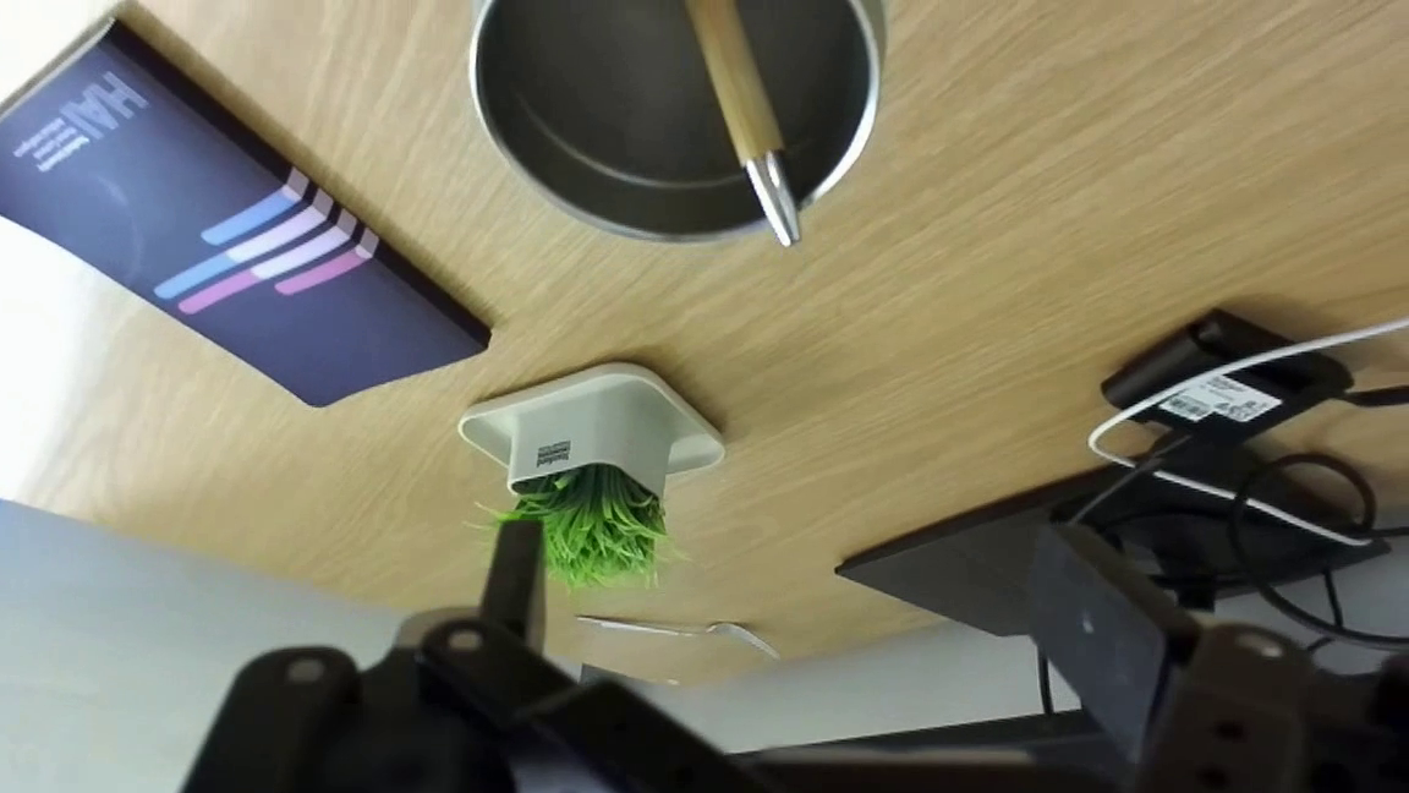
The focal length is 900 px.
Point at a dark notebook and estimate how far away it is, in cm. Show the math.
Location: (118, 163)
Edge pixels: (24, 96), (374, 385)
Size in pixels = √((374 - 24)² + (385 - 96)²) = 454 px
Actual size ≈ 20.9 cm
Distance = focal length · actual size / size in pixels = 900 · 20.9 / 454 = 41.4 cm
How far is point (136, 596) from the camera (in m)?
0.882
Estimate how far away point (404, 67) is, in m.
0.335
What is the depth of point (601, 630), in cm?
93.3
